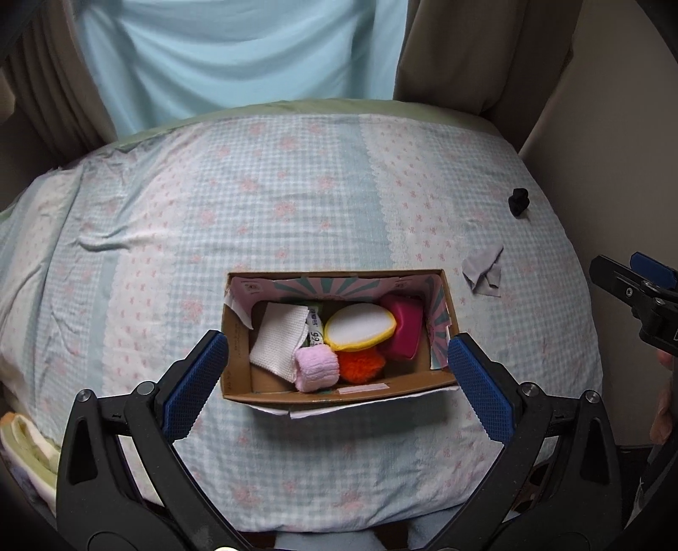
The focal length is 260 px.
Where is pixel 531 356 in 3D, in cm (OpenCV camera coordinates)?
(38.3, 19.4, 38.7)

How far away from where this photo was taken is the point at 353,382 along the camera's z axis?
13.33 inches

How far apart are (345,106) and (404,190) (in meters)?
0.359

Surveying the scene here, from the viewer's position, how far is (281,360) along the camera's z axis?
350 mm

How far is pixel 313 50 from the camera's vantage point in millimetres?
717

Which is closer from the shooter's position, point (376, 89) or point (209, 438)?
point (209, 438)

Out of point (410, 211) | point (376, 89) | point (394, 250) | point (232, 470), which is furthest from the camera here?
point (376, 89)

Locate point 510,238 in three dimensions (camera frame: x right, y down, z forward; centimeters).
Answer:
(39.9, -4.9, 51.2)

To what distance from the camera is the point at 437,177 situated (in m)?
0.577

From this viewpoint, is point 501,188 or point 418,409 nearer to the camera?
point 418,409

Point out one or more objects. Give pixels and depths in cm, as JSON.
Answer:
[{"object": "grey cloth", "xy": [483, 271], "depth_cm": 44.9}, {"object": "cardboard box", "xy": [237, 373], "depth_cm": 31.5}, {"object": "magenta sponge", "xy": [405, 329], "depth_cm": 36.8}, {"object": "white cloth", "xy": [278, 337], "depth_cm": 37.3}, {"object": "orange fluffy ball", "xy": [360, 365], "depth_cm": 33.4}, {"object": "pink roll", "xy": [316, 369], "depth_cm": 30.5}]

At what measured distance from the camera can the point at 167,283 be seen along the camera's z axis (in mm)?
427

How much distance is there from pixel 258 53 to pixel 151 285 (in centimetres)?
84.3

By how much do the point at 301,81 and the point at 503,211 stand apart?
0.847m

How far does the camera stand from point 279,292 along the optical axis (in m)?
0.386

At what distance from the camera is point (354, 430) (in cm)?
33.7

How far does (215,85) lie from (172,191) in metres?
0.575

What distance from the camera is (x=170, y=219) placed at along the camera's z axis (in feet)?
1.614
